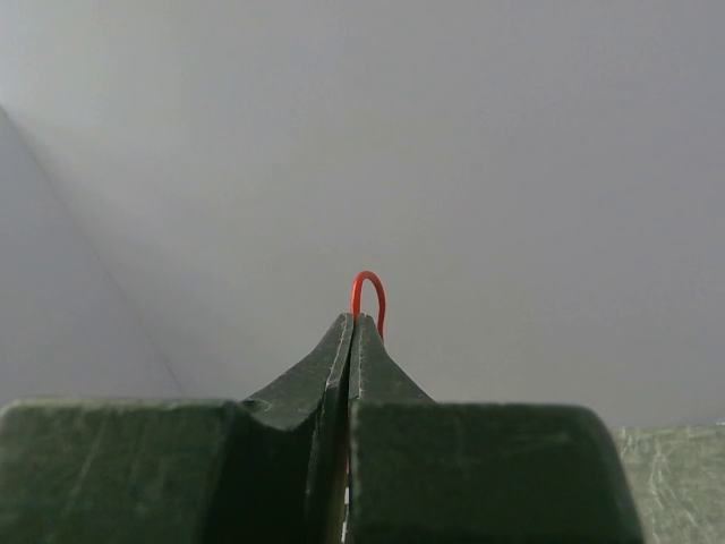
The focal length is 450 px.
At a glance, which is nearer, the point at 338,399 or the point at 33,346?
the point at 338,399

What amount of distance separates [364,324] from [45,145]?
1.021 metres

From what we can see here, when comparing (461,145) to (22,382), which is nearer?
(461,145)

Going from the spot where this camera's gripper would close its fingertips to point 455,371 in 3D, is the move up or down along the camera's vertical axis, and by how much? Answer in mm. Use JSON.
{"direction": "down", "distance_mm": 174}

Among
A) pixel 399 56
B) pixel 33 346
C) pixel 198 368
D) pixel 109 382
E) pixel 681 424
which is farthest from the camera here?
pixel 198 368

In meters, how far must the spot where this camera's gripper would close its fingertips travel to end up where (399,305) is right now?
0.669

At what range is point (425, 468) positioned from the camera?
0.031m

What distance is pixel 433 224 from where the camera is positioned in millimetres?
725

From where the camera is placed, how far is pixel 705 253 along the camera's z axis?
629 millimetres

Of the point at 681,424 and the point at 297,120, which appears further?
the point at 681,424

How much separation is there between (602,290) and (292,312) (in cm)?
55.9

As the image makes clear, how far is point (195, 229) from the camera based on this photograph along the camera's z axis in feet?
2.845

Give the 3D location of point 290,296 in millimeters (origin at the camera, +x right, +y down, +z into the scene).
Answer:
(-158, 52, 876)

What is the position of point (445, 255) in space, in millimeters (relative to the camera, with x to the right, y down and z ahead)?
(125, -24, 744)

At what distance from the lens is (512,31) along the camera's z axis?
569 mm

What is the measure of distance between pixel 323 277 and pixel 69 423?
0.804 m

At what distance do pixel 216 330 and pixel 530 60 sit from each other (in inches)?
31.20

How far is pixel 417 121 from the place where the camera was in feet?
2.153

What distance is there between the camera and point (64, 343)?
88.5 centimetres

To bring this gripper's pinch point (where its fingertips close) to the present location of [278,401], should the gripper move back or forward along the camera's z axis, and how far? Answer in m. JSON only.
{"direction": "back", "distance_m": 0.072}

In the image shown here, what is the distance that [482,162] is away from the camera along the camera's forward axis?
2.160ft

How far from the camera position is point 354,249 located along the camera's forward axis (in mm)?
789

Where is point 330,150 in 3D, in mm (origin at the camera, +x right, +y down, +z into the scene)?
(-66, -192, 715)

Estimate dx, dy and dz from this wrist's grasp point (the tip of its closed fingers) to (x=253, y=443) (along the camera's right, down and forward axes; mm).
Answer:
(-5, -3, -110)

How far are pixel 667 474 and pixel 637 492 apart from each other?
0.195 ft

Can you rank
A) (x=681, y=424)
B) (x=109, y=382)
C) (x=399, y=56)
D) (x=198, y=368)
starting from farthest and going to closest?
(x=198, y=368), (x=109, y=382), (x=681, y=424), (x=399, y=56)

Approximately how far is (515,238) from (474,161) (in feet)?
0.455
